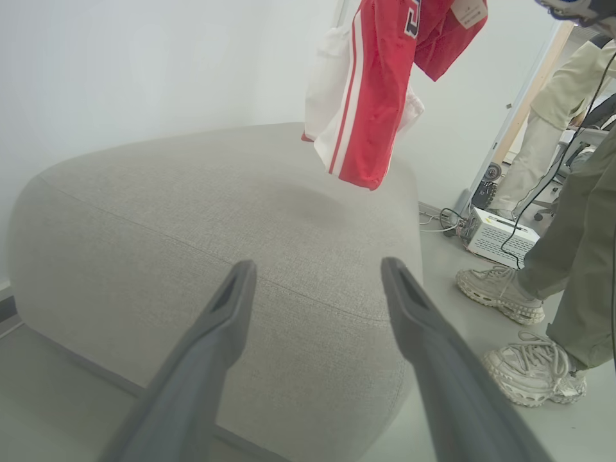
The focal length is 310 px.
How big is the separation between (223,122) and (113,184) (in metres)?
0.629

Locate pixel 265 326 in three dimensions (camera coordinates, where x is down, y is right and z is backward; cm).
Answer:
(10.0, -4.3, -32.3)

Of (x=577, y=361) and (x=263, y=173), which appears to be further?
(x=577, y=361)

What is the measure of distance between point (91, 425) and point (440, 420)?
1.938 ft

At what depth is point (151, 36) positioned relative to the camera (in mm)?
637

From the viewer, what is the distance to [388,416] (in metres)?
0.338

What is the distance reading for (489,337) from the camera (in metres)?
0.880

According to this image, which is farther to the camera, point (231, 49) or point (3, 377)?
point (231, 49)

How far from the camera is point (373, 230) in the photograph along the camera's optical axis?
17.28 inches

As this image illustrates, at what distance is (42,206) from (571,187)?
1.085 m

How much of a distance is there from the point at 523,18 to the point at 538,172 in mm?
943

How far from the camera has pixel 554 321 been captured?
0.670 metres

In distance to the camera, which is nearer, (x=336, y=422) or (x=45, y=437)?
(x=336, y=422)

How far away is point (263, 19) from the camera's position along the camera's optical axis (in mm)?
928

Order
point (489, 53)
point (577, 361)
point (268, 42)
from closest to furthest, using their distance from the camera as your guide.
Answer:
point (577, 361), point (268, 42), point (489, 53)

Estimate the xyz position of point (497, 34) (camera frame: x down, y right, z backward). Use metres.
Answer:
(-0.830, 0.796, -1.263)

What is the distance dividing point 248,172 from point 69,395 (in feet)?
1.493

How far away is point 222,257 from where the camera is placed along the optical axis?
1.129 ft

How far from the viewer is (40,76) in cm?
48.6

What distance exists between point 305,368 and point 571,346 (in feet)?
2.224

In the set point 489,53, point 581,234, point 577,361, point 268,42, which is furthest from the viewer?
point 489,53

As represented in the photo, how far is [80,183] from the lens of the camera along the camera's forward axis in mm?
396

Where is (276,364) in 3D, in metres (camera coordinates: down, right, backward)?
(0.141, -0.033, -0.326)
